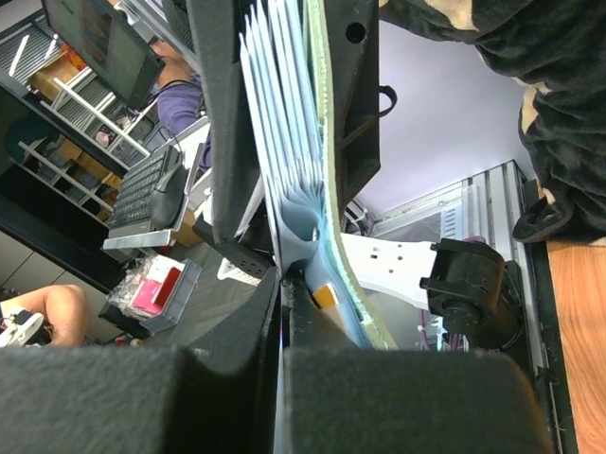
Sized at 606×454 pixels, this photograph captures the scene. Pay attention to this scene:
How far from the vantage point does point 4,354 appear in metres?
0.034

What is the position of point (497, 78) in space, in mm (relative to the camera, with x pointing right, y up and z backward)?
(279, 214, -580)

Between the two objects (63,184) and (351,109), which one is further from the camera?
(63,184)

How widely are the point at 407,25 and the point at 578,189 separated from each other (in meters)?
0.278

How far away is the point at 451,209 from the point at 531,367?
31.6cm

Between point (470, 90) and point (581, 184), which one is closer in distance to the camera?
point (581, 184)

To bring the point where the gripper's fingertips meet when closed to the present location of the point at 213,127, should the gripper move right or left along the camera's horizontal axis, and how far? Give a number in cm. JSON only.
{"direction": "left", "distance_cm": 2.7}

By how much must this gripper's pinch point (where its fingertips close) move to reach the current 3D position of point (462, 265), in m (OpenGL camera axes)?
(0.172, -0.021, -0.274)

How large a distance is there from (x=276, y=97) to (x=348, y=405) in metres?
0.106

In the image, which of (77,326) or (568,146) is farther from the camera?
(77,326)

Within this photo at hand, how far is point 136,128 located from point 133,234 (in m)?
3.939

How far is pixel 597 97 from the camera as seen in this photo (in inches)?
14.14

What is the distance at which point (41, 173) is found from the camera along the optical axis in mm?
4187

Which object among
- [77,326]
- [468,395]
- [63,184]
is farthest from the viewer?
[63,184]

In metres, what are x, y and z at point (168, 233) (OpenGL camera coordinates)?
(-0.181, -0.008, -0.546)

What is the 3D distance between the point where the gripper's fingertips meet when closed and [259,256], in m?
0.375

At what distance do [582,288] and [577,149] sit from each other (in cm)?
15.8

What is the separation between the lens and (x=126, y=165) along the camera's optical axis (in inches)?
167.41

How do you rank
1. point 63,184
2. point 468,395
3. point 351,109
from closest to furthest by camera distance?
point 468,395 → point 351,109 → point 63,184

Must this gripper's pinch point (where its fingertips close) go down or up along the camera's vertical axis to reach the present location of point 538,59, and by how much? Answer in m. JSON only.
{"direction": "up", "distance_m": 0.173}

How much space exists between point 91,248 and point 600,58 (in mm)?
4531

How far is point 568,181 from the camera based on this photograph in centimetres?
46.7

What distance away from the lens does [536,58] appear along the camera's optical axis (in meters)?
0.370

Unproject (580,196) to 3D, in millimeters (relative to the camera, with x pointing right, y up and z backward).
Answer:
(328, 36, -477)

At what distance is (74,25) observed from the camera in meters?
0.602

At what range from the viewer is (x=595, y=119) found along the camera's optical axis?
37.4cm

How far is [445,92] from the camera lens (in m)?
0.616
